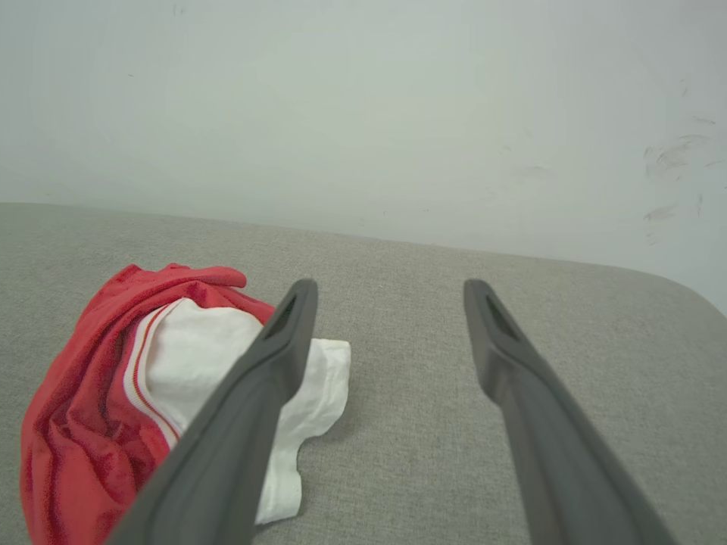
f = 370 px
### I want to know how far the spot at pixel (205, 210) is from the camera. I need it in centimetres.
69.1 centimetres

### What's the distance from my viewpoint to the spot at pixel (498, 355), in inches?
3.1 inches

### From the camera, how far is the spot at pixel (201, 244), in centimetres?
44.6 centimetres

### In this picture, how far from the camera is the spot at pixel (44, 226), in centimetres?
48.7 centimetres

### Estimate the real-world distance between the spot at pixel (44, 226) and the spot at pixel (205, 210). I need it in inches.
9.6 inches

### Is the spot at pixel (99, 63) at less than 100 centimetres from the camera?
Yes

